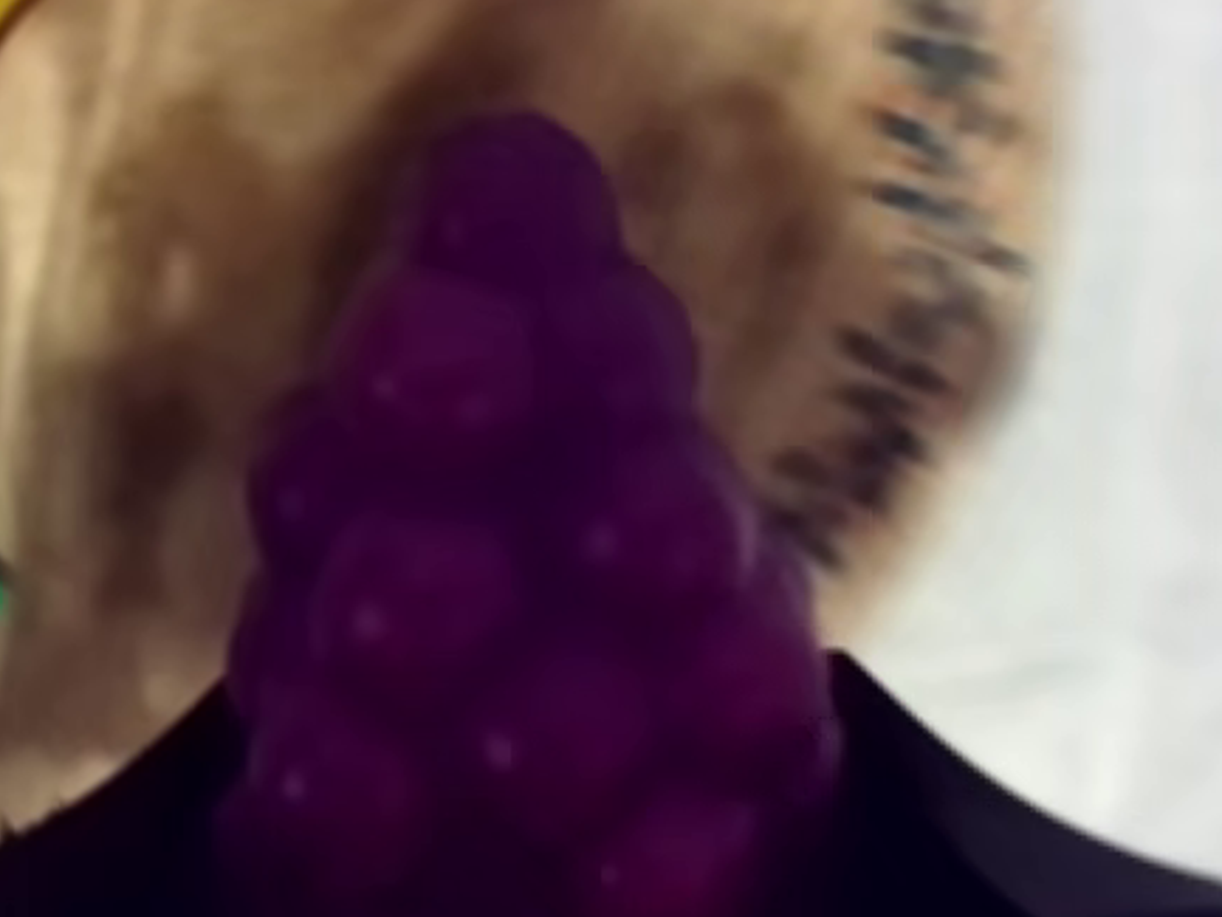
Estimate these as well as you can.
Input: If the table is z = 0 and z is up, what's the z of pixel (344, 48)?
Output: Roughly 0.0 cm.
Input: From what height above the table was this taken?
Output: Roughly 16.3 cm.
